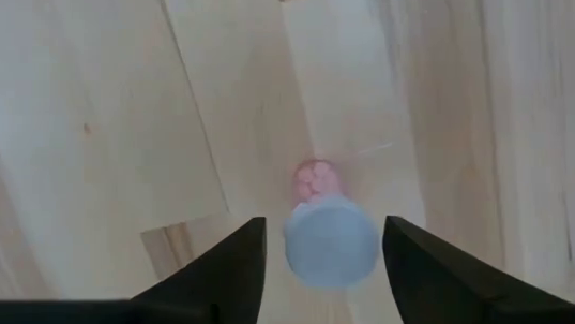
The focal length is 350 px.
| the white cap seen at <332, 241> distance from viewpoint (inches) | 4 |
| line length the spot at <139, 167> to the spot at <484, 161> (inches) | 6 |
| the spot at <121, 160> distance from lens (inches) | 6 |
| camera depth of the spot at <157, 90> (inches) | 6 |
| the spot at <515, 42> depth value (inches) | 6 |
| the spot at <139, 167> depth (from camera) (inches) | 6 |
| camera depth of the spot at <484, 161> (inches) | 6 |
